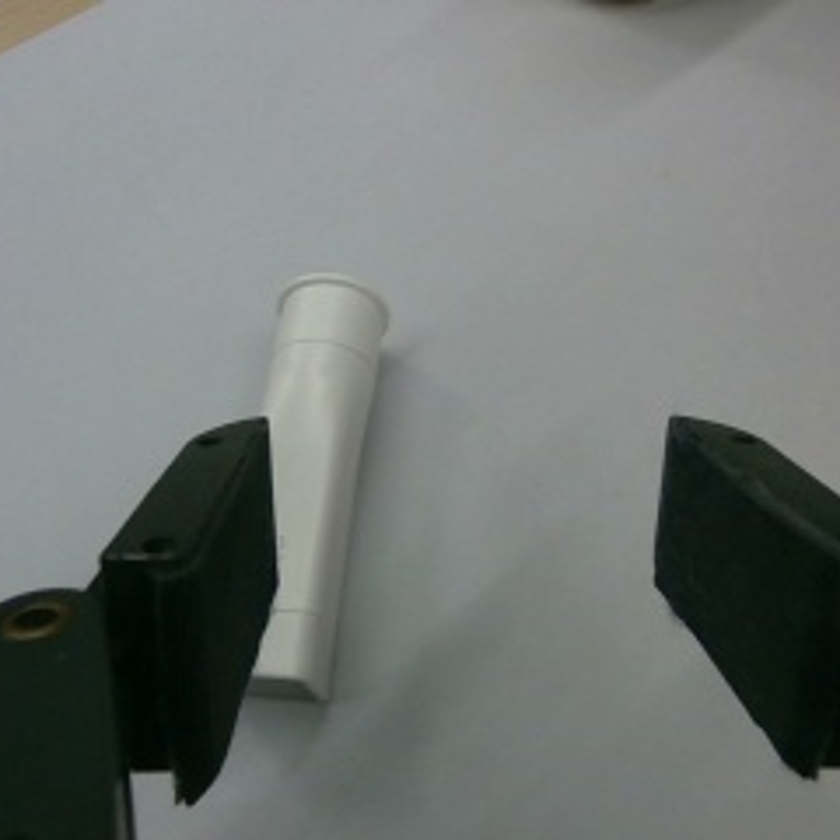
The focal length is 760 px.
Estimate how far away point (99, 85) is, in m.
0.28
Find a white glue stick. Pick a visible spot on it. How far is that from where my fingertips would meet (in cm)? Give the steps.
Where the fingertips would meet: pixel (474, 470), depth ≈ 11.4 cm
White glue stick: pixel (334, 313), depth ≈ 16.9 cm
Forward = object depth − fingertip depth = 16.9 − 11.4 = 5.5 cm
Right of the fingertips ≈ -2.6 cm
Down from the fingertips ≈ -3.1 cm
Total distance = √(forward² + right² + down²) = √(5.5² + (-2.6)² + (-3.1)²) = 6.8 cm
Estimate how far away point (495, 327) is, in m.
0.19
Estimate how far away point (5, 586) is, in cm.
16.5
